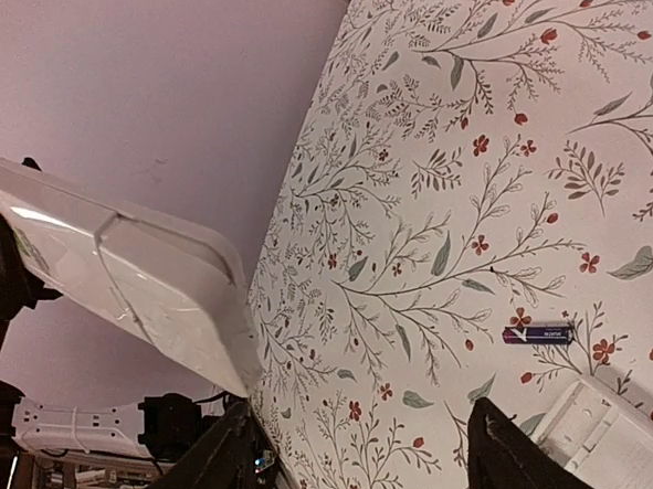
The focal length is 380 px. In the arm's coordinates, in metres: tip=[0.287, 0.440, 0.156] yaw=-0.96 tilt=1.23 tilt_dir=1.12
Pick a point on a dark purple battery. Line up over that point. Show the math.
Dark purple battery: at (532, 333)
Going straight down, the gripper lands at: (565, 399)
Error right in the picture ≈ -0.015 m
Error up in the picture ≈ 0.041 m
Picture right, in the arm's axes = (cos(yaw), sin(yaw)) = (cos(-0.96), sin(-0.96)) = (0.574, -0.819)
Picture up, in the arm's axes = (-sin(yaw), cos(yaw)) = (0.819, 0.574)
Move = error right × picture right + error up × picture up = -0.015 × (0.574, -0.819) + 0.041 × (0.819, 0.574) = (0.025, 0.036) m
Target = tip + move = (0.287, 0.440) + (0.025, 0.036) = (0.312, 0.476) m
Distance to move = √(0.025² + 0.036²) = 0.044 m
Already lined up (within 0.02 m)? 0.044 ≥ 0.02, so no
